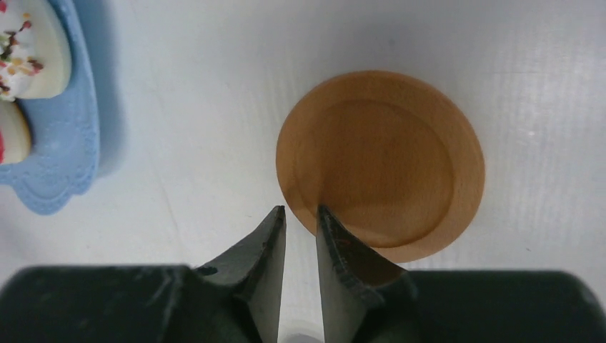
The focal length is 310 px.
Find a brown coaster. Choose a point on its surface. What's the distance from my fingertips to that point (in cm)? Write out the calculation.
Where the fingertips would meet: at (300, 211), depth ≈ 14.9 cm
Brown coaster: at (379, 158), depth ≈ 13.0 cm
Forward = object depth - fingertip depth = 13.0 - 14.9 = -1.9 cm
Right of the fingertips ≈ 3.3 cm
Down from the fingertips ≈ -2.4 cm
Straight-line distance = √(forward² + right² + down²) = √((-1.9)² + 3.3² + (-2.4)²) = 4.5 cm
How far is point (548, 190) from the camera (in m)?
0.112
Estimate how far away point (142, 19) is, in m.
0.156
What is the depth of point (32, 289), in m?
0.032
